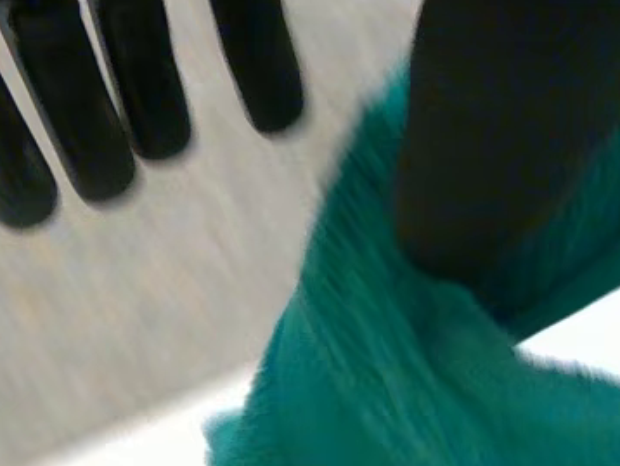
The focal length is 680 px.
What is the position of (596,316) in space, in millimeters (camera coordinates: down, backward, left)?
(62, -541, -213)

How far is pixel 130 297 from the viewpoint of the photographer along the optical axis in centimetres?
66.0

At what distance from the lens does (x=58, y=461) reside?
0.65m

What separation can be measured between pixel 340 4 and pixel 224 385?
40.8cm

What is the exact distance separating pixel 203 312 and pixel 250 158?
163 mm

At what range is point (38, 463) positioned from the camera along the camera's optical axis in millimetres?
644

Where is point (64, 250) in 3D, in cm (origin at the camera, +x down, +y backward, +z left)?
(1.7, -63.8, 23.8)

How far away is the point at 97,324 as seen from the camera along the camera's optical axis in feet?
2.14

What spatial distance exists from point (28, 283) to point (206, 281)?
0.17m

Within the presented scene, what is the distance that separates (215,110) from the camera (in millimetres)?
673

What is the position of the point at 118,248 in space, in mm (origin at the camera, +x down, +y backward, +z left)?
(15, -653, 189)

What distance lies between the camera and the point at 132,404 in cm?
66.8

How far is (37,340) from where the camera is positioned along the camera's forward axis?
63.6 centimetres

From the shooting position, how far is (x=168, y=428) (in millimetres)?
636

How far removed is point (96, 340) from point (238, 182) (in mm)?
212

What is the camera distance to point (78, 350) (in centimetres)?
64.9
